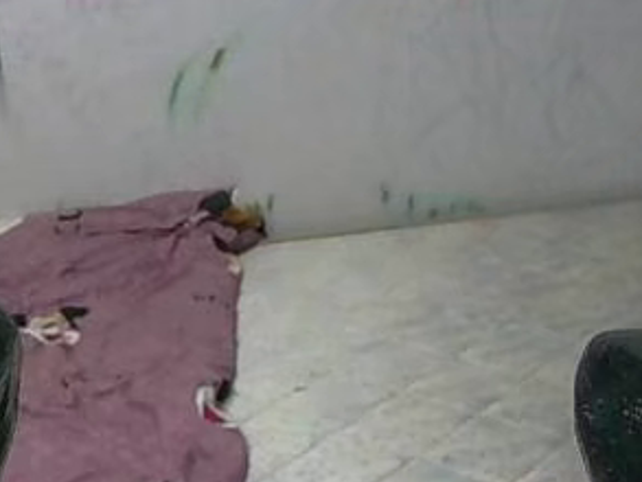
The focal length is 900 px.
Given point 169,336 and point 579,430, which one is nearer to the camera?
point 579,430

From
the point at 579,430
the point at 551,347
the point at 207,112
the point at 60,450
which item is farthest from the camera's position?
the point at 207,112

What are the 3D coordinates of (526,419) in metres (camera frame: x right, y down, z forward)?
(0.199, 0.174, 0.871)

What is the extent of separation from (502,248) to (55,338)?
2.104 ft

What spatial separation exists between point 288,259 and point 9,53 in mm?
538

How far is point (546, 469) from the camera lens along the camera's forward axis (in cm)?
78.7

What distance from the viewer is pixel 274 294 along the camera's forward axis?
1.232m

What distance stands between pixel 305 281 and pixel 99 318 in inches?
11.67

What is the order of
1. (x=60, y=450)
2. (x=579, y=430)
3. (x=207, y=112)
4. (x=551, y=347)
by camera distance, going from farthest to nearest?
(x=207, y=112) → (x=551, y=347) → (x=60, y=450) → (x=579, y=430)

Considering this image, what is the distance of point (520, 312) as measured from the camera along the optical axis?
3.604 ft

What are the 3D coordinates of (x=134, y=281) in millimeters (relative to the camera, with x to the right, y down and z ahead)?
(-266, 58, 1244)

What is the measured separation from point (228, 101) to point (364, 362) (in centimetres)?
55.7

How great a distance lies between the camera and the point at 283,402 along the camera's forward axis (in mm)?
951

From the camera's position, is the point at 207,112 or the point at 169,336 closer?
the point at 169,336

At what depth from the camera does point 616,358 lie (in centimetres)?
9.5

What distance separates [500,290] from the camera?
3.837 feet

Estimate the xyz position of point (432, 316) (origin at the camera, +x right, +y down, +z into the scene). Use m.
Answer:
(0.137, 0.095, 1.111)

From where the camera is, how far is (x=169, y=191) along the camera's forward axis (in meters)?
1.429

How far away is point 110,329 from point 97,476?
0.330 metres

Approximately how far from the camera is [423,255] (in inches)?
51.91

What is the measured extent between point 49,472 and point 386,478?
0.322 metres

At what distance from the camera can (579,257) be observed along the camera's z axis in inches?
49.02
